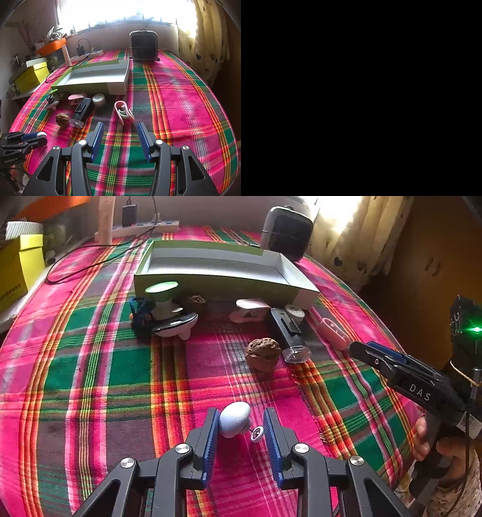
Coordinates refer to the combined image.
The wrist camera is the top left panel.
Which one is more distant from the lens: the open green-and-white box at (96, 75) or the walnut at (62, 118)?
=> the open green-and-white box
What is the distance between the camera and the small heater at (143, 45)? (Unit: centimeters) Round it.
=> 30 cm
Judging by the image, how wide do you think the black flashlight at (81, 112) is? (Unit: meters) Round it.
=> 0.03 m
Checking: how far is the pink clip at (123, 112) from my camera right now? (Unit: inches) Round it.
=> 6 in
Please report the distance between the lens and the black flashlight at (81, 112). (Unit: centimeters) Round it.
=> 16 cm
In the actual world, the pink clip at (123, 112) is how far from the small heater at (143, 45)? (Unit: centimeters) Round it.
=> 29 cm
